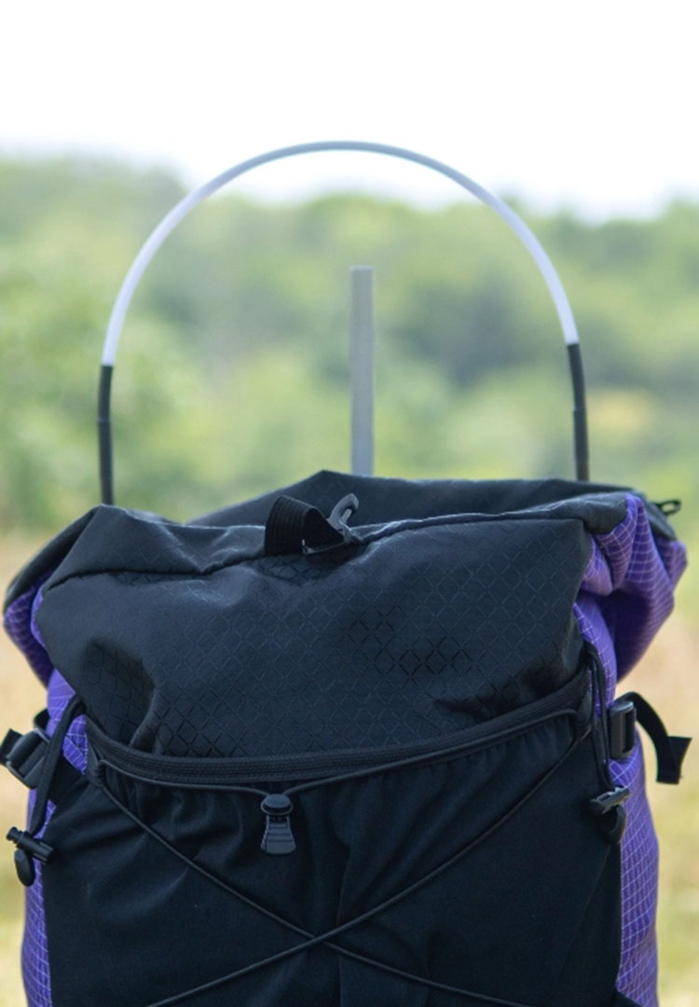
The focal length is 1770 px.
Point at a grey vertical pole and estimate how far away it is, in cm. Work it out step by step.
Pixel: (362, 368)
Endpoints: (362, 266), (362, 474)
Size in pixels = 474 − 266 = 208 px
Actual size ≈ 12.9 cm
Depth = focal length × actual size ÷ size in pixels = 1770 × 12.9 ÷ 208 = 109.8 cm
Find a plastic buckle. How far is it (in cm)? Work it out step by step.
Pixel: (622, 728)
Endpoints: (621, 758), (623, 696)
Size in pixels = √((623 − 621)² + (758 − 696)²) = 62 px
Actual size ≈ 3.2 cm
Depth = focal length × actual size ÷ size in pixels = 1770 × 3.2 ÷ 62 = 91.4 cm
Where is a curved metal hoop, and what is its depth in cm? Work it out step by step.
Pixel: (320, 148)
Endpoints: (117, 293), (553, 268)
Size in pixels = √((553 − 117)² + (293 − 268)²) = 437 px
Actual size ≈ 25.9 cm
Depth = focal length × actual size ÷ size in pixels = 1770 × 25.9 ÷ 437 = 104.9 cm
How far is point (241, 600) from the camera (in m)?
0.864
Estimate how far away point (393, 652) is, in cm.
84.8
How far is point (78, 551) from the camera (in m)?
0.903
